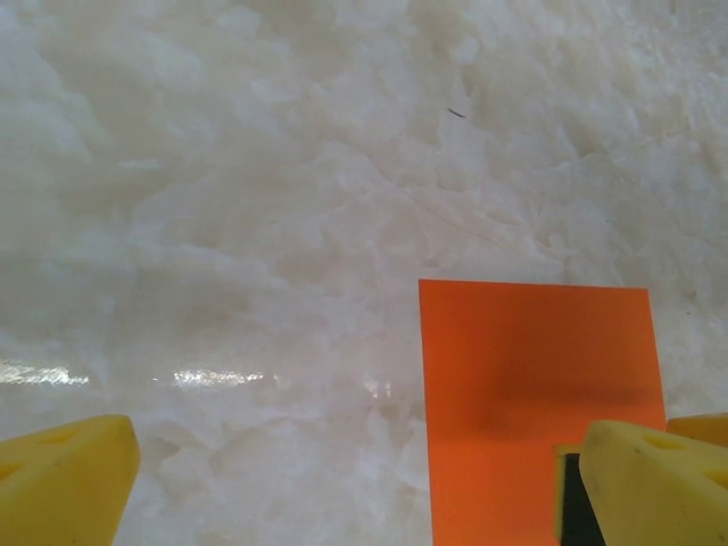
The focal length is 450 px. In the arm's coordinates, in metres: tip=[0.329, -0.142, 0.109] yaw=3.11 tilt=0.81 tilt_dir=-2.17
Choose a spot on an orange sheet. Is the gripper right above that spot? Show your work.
Orange sheet: pixel (529, 363)
Spot straight below the gripper: (240, 405)
Gap right in the image ≈ 0.156 m
Gap up in the image ≈ 0.019 m
Image right, in the arm's axes = (cos(yaw), sin(yaw)) = (cos(3.11), sin(3.11)) = (-1.000, 0.032)
Image up, in the arm's axes = (-sin(yaw), cos(yaw)) = (-0.032, -1.000)
Move = gap right × image right + gap up × image up = 0.156 × (-1.000, 0.032) + 0.019 × (-0.032, -1.000) = (-0.157, -0.014) m
Goal = tip + move = (0.329, -0.142) + (-0.157, -0.014) = (0.172, -0.156) m
Length of the move = √((-0.157)² + (-0.014)²) = 0.158 m
Lined up (within 0.02 m)? 0.158 ≥ 0.02, so no
